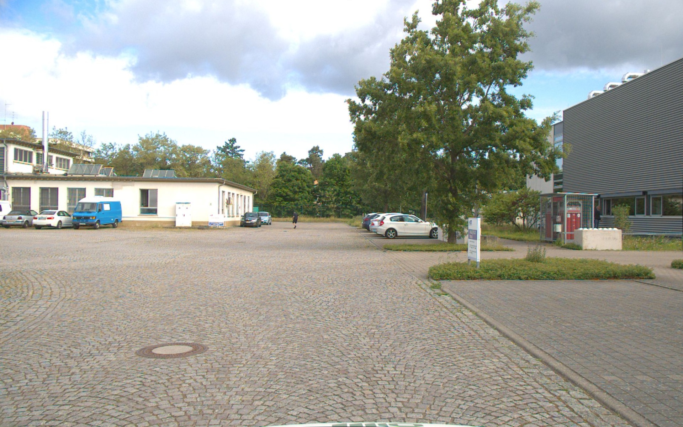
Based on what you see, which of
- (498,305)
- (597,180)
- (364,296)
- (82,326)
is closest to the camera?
(82,326)

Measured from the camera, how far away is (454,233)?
24.3m

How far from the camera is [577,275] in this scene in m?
13.0

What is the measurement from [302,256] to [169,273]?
6.26 metres

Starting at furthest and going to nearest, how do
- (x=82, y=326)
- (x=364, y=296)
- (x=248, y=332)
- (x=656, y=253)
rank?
(x=656, y=253)
(x=364, y=296)
(x=82, y=326)
(x=248, y=332)

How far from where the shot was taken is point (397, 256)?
20102 millimetres

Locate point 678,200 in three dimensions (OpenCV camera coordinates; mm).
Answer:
(19579, -528, 33897)

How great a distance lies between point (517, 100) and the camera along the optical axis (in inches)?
903

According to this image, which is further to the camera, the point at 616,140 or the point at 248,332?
the point at 616,140

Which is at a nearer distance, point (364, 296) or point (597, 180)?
point (364, 296)

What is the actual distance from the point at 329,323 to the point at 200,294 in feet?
12.6

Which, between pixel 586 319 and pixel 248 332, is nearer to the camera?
pixel 248 332

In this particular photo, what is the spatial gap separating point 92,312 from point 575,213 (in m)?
22.1

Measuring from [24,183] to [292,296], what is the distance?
49181 mm

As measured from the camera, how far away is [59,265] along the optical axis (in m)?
16.9

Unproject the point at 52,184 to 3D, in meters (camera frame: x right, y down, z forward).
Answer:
(-26.23, -2.18, 51.07)

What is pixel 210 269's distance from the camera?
1557 centimetres

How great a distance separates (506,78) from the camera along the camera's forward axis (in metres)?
22.4

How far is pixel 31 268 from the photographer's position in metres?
16.5

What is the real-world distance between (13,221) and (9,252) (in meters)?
26.6

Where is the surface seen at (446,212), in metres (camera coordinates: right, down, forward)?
(4.14, 0.08, 23.78)

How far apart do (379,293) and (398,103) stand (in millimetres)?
15576

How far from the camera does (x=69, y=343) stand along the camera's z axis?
22.4 ft
